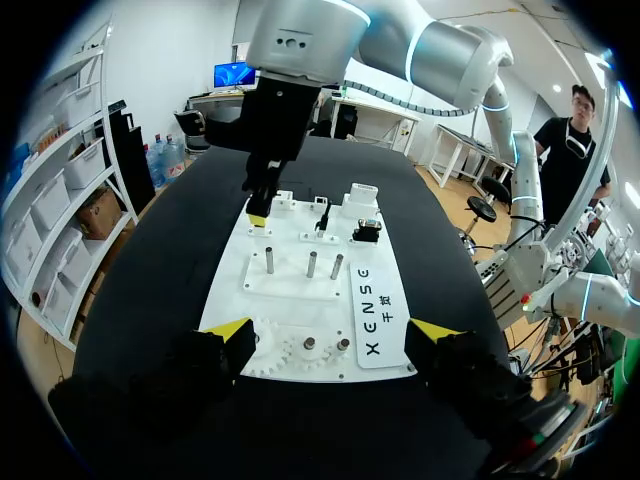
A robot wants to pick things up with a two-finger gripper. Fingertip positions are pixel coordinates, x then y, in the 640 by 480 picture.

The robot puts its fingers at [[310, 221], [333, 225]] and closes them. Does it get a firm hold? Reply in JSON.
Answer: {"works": true}

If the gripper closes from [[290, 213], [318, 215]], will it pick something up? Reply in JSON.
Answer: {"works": false, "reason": "misses"}

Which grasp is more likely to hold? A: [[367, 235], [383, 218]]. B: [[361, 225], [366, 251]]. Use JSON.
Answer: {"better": "B", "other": "finger_hits_object"}

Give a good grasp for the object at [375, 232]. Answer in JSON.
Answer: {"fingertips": [[346, 236], [381, 239]]}

